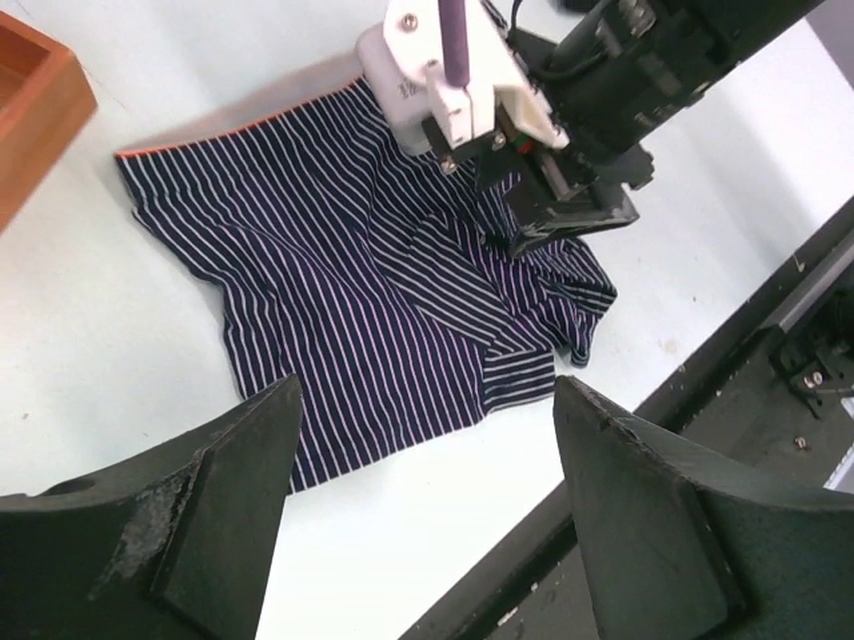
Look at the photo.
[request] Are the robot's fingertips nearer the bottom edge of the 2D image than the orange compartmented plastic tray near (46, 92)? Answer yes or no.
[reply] yes
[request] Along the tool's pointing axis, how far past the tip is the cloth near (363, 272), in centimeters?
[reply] 15.1 cm
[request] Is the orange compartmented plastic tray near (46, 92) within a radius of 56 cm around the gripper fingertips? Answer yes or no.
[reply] yes
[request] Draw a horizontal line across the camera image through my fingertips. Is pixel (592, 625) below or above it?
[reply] below
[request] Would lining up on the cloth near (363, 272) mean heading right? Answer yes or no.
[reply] no
